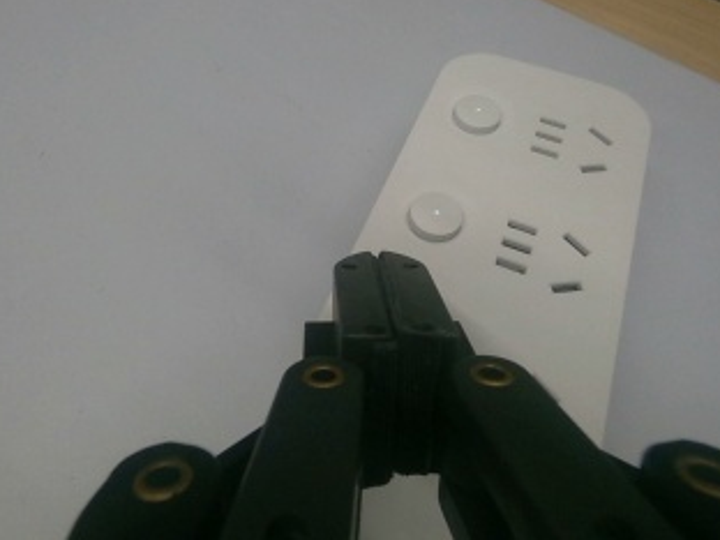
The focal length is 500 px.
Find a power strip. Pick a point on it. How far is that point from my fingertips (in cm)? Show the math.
Where the fingertips would meet: pixel (359, 301), depth: about 11.2 cm
Power strip: pixel (508, 201), depth: about 13.5 cm
Ahead = object depth - fingertip depth = 13.5 - 11.2 = 2.3 cm
Right of the fingertips: about 4.2 cm
Down from the fingertips: about -2.5 cm
Straight-line distance = sqrt(ahead^2 + right^2 + down^2) = sqrt(2.3^2 + 4.2^2 + (-2.5)^2) = 5.4 cm
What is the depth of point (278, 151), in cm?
18.3
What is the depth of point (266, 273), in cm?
15.8
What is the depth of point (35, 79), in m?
0.20
